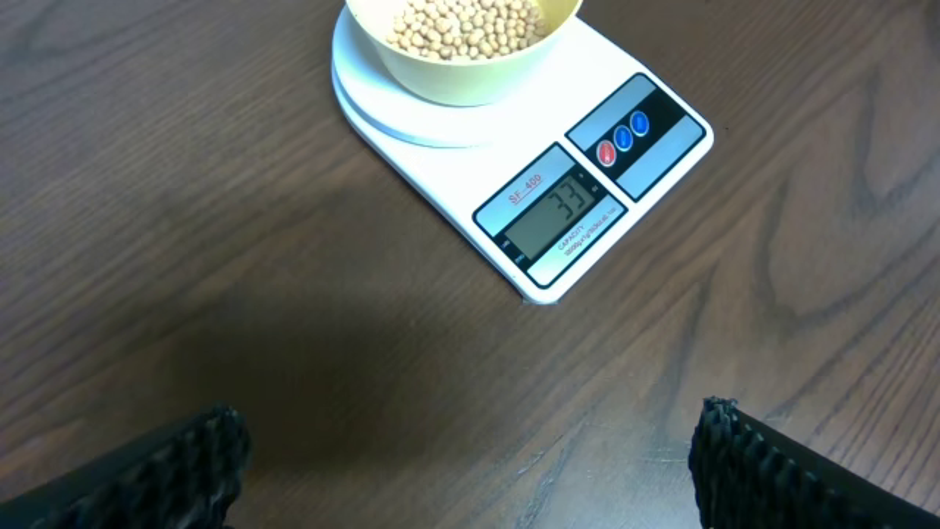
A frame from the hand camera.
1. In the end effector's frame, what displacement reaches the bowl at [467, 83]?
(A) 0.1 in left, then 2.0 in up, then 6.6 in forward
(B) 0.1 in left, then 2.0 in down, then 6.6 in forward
A
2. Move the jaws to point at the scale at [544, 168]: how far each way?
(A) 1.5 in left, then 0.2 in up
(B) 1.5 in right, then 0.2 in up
B
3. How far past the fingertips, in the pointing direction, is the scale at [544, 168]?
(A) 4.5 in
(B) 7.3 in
B
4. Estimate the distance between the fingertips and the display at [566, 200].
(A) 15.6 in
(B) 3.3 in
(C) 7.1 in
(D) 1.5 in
C
